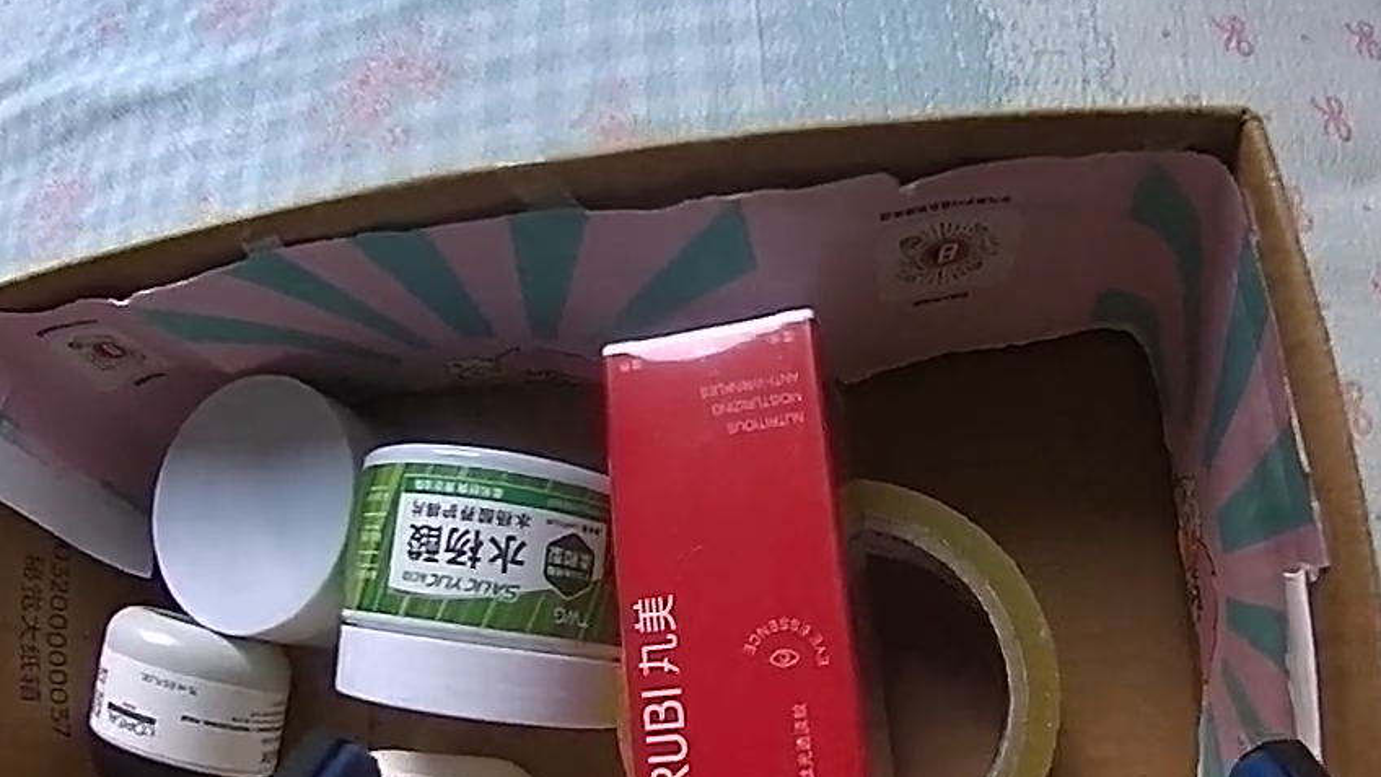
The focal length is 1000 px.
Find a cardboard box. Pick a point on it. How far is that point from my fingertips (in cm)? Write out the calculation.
Where the fingertips would meet: at (804, 741), depth ~ 12.9 cm
Cardboard box: at (745, 678), depth ~ 16.7 cm
Forward = object depth - fingertip depth = 16.7 - 12.9 = 3.8 cm
Right of the fingertips ~ -1.0 cm
Down from the fingertips ~ 0.0 cm
Total distance = sqrt(forward**2 + right**2 + down**2) = sqrt(3.8**2 + (-1.0)**2 + 0.0**2) = 3.9 cm
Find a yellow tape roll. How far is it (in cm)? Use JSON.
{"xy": [898, 523], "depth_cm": 21.1}
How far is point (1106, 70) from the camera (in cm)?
27.2
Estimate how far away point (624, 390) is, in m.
0.184
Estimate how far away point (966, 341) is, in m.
0.245
